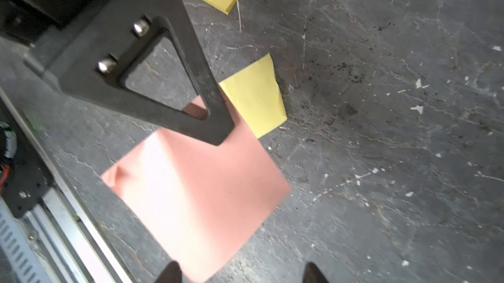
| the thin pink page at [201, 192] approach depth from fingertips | 5 centimeters |
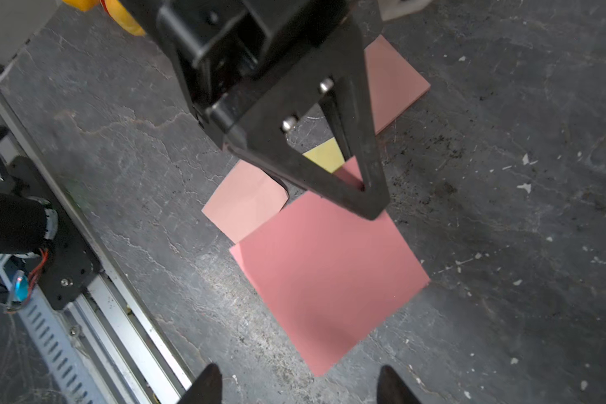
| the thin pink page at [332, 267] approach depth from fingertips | 5 centimeters |
